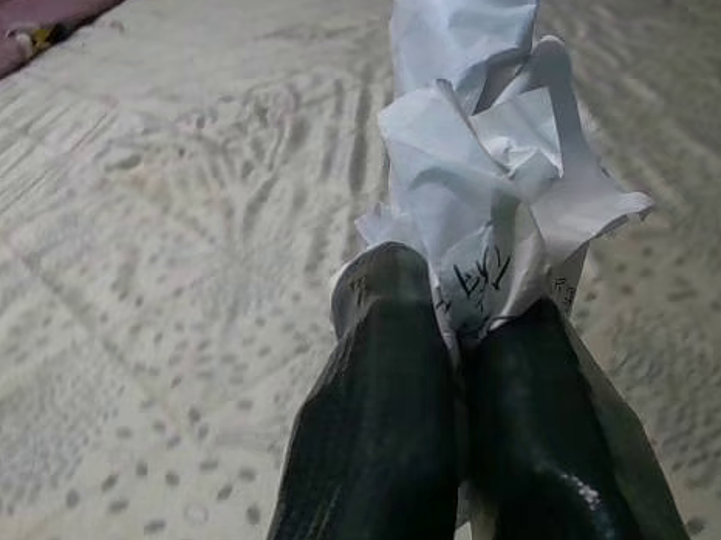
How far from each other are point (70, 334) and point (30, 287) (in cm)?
7.4

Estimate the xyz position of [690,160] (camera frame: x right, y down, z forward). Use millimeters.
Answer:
(257, -85, 476)

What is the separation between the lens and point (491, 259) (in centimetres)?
7.0

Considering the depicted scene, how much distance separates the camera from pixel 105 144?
0.63m

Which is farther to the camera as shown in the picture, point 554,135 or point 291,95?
point 291,95

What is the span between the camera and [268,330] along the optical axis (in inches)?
14.15

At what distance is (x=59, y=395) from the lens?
33.9cm

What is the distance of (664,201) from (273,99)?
416 mm

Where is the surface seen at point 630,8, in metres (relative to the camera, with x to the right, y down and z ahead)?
(0.375, -0.363, 0.848)

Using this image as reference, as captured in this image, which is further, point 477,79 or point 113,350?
point 113,350

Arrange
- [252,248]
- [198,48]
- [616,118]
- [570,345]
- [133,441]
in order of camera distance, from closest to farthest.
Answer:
[570,345]
[133,441]
[252,248]
[616,118]
[198,48]

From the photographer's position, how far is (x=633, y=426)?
0.06m

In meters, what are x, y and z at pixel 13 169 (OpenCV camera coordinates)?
(-0.323, -0.094, 0.601)

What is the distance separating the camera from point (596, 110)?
572 mm

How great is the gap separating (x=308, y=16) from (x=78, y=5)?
16.66 inches

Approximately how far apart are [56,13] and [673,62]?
94.3cm

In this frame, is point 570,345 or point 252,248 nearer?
point 570,345

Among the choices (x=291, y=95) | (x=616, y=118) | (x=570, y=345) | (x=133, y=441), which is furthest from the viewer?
(x=291, y=95)

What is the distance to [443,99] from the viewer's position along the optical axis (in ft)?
0.29

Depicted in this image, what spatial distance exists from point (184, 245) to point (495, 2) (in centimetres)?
38.1

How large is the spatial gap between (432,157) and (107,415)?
0.29 metres

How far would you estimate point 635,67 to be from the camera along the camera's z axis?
0.66 metres

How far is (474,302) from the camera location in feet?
0.23
